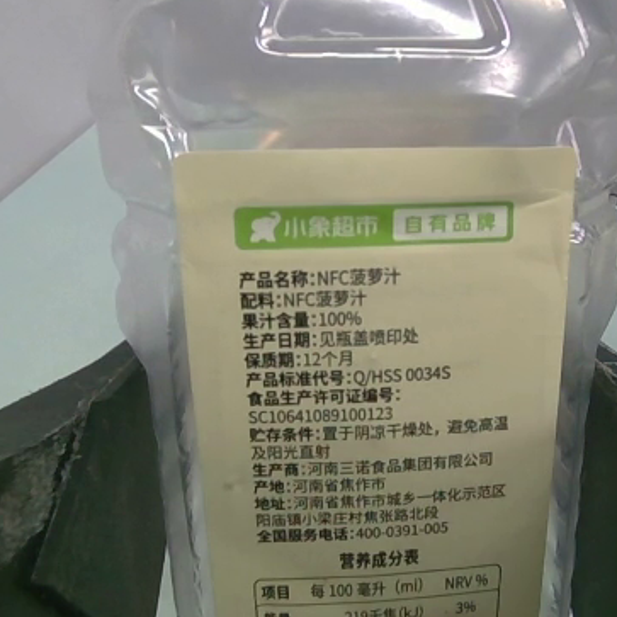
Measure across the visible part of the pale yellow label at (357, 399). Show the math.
True size ≈ 5.2 cm
Opposite edges: (194, 399), (556, 399)
Apparent size = 556 - 194 = 362 px
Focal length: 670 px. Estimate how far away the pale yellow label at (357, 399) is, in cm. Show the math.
Distance from the camera = focal length · true size / apparent size = 670 · 5.2 / 362 = 9.6 cm
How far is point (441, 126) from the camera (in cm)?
9.1
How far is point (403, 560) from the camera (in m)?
0.101
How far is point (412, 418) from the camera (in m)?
0.096
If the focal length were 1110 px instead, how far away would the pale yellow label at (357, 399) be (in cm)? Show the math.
Distance from the camera = focal length · true size / apparent size = 1110 · 5.2 / 362 = 15.9 cm
